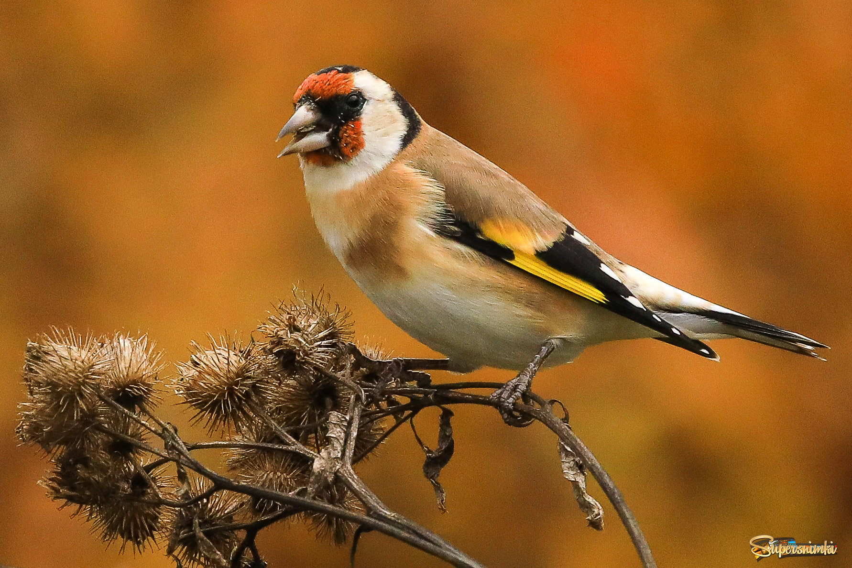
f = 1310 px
<question>Tell me how far into the scene the spot at pixel (91, 420) sits, measured from the camera. Answer in centimetres. Round it.</question>
<answer>24cm</answer>
<question>Based on this photo, what's the distance between the thistle burr cluster located at (94, 428) and the goldfinch located at (475, 240) in centimetres? Round it.</question>
<answer>10cm</answer>
<question>Give me the range from the camera to the thistle burr cluster located at (94, 428). Answer in centimetres. Round it.</question>
<answer>24cm</answer>
<question>What distance separates the goldfinch from the camera in centimetres? Round it.</question>
<answer>29cm</answer>
<question>What distance is the spot at pixel (472, 320) from the camera at in centimetres? Round it.</question>
<answer>29cm</answer>
<question>Say the depth of the spot at pixel (358, 143). Answer in centimetres. Round it.</question>
<answer>30cm</answer>
<question>Can you estimate how far the spot at pixel (358, 143) is from the spot at pixel (231, 394) in centimetres? Round it.</question>
<answer>7cm</answer>
<question>Give the depth of the spot at pixel (231, 394) relative to the camera. Answer in centimetres. Round it.</question>
<answer>26cm</answer>
